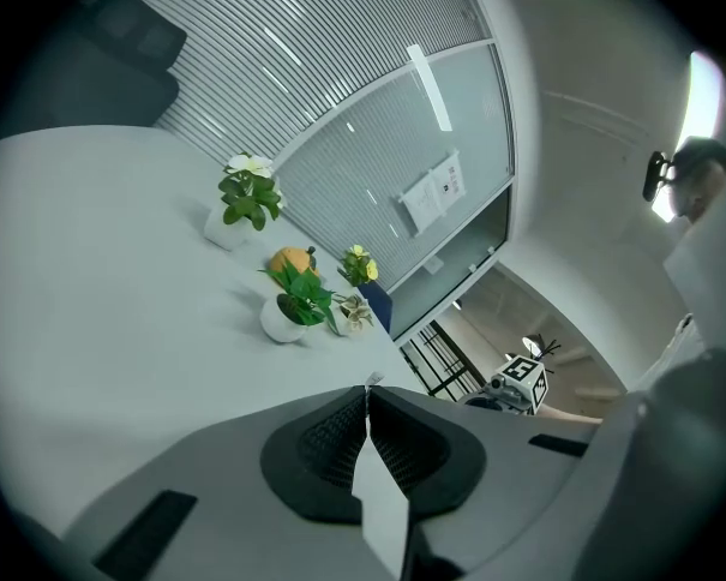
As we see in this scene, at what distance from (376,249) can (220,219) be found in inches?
37.51

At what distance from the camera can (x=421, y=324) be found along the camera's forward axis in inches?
81.45

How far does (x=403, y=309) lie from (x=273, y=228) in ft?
6.210

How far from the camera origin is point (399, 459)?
0.220 ft

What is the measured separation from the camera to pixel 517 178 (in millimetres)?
1193

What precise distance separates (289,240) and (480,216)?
2389 millimetres

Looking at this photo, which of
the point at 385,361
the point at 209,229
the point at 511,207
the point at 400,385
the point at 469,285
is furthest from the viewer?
the point at 469,285

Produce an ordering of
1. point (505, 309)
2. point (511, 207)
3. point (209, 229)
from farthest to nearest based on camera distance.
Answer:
point (505, 309), point (511, 207), point (209, 229)

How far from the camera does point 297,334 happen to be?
0.685 ft

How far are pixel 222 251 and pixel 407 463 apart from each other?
0.331 metres

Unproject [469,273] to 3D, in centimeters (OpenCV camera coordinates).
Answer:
(127.0, -21.5, 197.8)

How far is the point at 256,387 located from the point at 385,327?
1.016 m

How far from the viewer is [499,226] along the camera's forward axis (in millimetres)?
1793

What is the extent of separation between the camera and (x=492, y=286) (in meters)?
2.869

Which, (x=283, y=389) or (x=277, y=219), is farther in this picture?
(x=277, y=219)

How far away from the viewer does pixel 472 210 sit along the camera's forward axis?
1.243 metres

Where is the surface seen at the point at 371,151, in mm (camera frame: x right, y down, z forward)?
(38, -642, 727)

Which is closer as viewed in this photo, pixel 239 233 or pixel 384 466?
pixel 384 466

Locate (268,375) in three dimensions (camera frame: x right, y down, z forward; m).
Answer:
(-0.098, 0.087, 0.165)

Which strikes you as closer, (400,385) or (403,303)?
(400,385)

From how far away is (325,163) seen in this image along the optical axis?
2.256 feet

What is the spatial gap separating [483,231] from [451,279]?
0.760 meters

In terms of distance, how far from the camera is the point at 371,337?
510 millimetres
